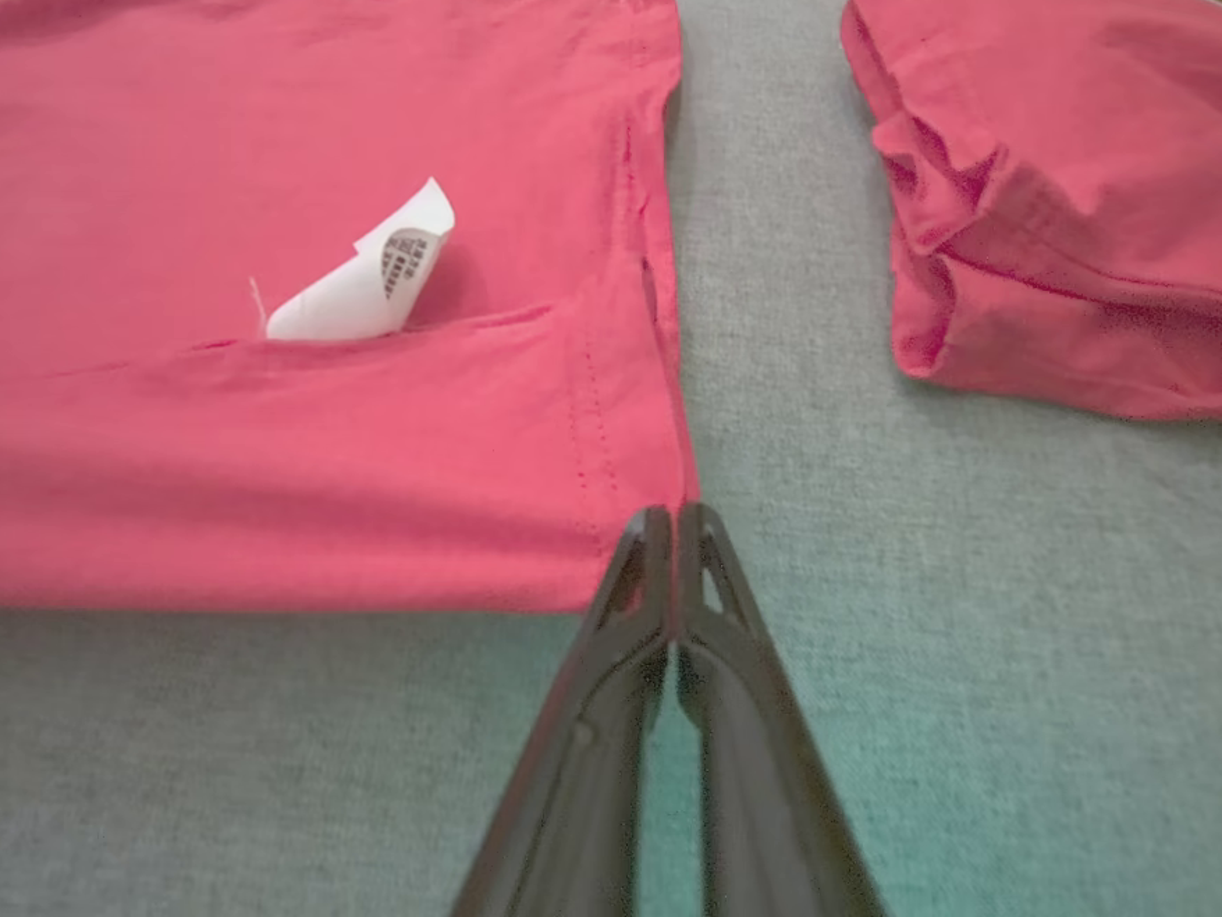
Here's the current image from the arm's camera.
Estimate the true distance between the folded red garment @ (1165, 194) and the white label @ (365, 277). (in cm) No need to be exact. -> Roughly 18cm.
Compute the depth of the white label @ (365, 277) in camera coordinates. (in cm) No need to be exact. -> 14cm.
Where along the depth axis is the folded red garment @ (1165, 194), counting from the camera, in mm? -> 149mm from the camera.
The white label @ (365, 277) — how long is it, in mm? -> Looks like 40mm.
